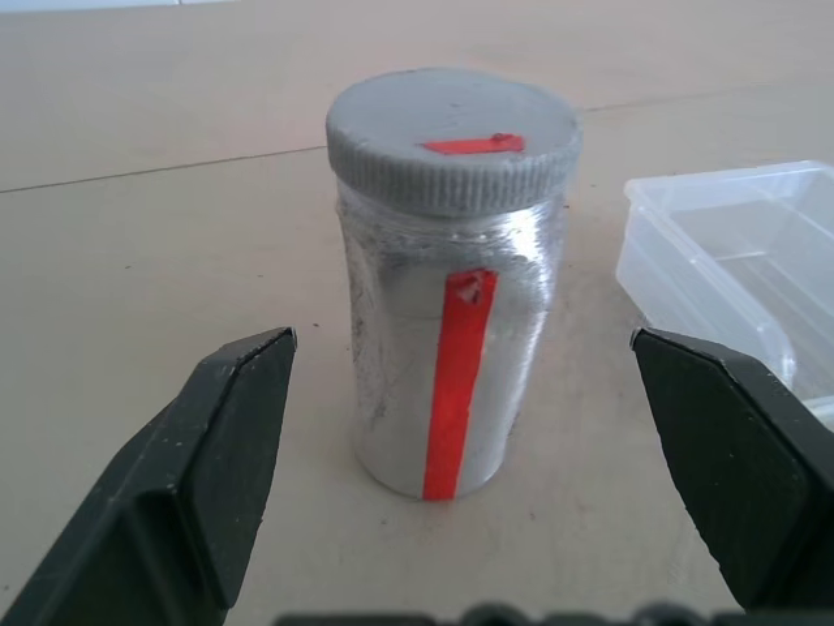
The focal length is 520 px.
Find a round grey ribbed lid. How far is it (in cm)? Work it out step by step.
Pixel: (381, 120)
Opposite edges: (327, 142), (580, 142)
Span in the image = 580 - 327 = 253 px
True span: about 4.8 cm
Depth = focal length * true span / span in the image = 520 * 4.8 / 253 = 9.9 cm
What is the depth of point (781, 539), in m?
0.063
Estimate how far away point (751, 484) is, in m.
0.068
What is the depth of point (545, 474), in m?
0.174
